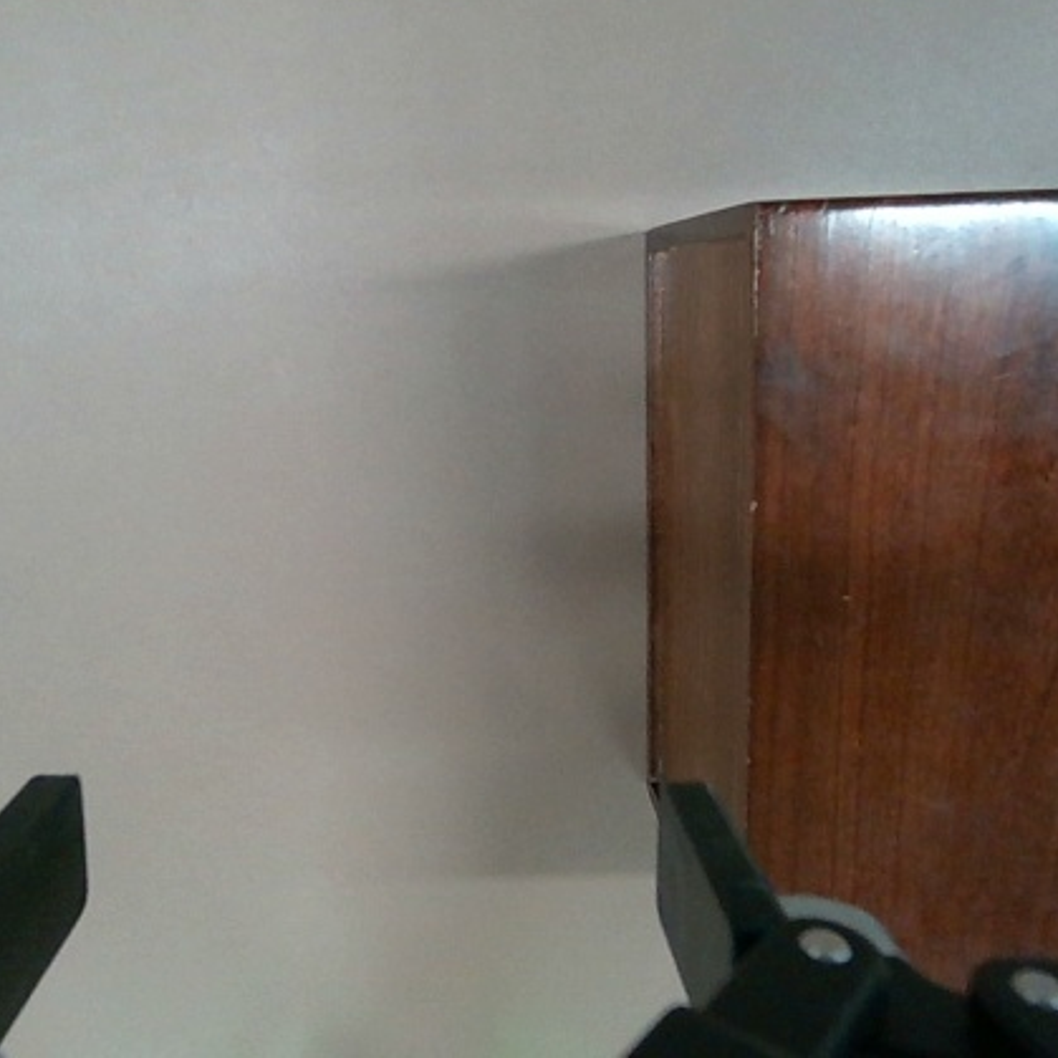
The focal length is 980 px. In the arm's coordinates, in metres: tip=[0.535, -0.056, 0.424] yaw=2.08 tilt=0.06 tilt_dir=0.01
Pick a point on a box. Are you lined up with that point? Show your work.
Box: at (980, 604)
Going straight down, the gripper lands at: (436, 465)
Gap right in the image ≈ 0.216 m
Gap up in the image ≈ -0.028 m
Image right, in the arm's axes = (cos(yaw), sin(yaw)) = (cos(2.08), sin(2.08)) = (-0.487, 0.873)
Image up, in the arm's axes = (-sin(yaw), cos(yaw)) = (-0.873, -0.487)
Move = gap right × image right + gap up × image up = 0.216 × (-0.487, 0.873) + (-0.028) × (-0.873, -0.487) = (-0.081, 0.202) m
Target = tip + move = (0.535, -0.056) + (-0.081, 0.202) = (0.454, 0.146) m
Distance to move = √((-0.081)² + 0.202²) = 0.218 m
Lined up (within 0.02 m)? 0.218 ≥ 0.02, so no
